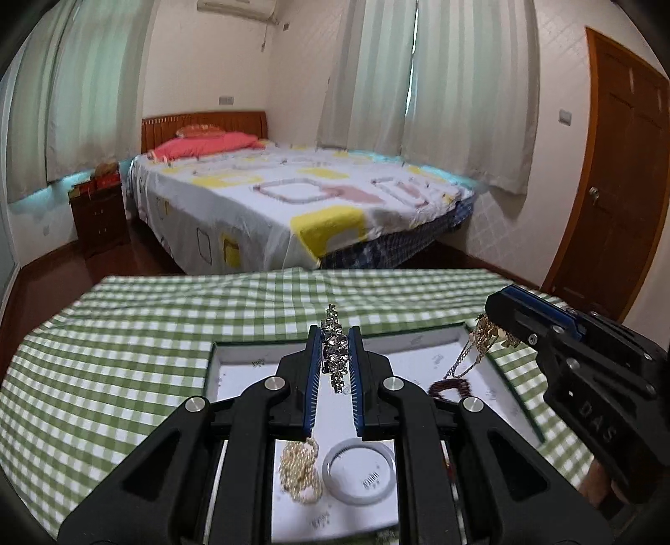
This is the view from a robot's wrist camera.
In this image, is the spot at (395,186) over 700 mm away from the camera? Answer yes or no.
Yes.
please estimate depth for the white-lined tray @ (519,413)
Around 204 mm.
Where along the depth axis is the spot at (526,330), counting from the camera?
Around 98 mm.
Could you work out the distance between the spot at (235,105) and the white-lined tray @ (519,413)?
Around 2946 mm.
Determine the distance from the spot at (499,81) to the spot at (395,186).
Around 1071 mm.
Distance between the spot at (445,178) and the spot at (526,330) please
Around 1650 mm.
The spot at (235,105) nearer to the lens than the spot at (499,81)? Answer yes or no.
No.
